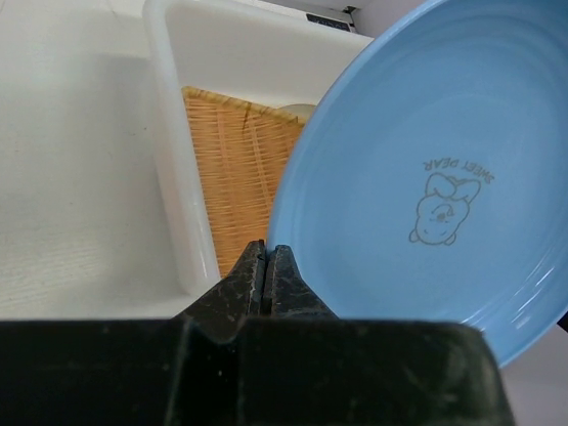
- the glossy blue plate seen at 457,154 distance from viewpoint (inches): 7.1
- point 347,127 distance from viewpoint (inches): 5.9
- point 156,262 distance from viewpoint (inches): 16.2
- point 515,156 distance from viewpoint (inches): 7.6
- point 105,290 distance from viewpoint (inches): 14.8
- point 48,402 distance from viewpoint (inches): 1.2
